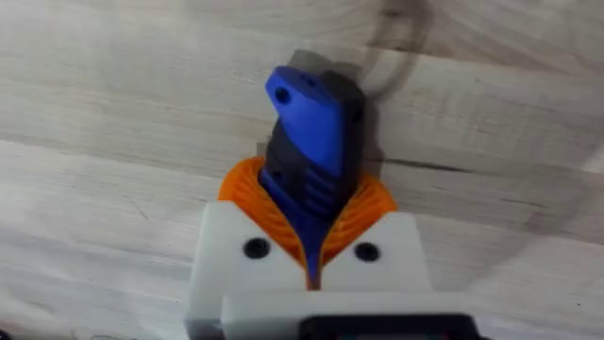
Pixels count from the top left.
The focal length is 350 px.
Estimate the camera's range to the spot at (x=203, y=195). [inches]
Approximately 9.1 in.

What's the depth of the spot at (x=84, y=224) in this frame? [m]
Roughly 0.264 m from the viewpoint.

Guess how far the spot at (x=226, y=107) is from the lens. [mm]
Looks like 197 mm.

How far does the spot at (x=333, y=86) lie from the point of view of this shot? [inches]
6.8 in or so.

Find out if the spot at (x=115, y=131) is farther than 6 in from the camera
yes

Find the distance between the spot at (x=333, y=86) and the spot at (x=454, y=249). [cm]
I'd say 13.5 cm.

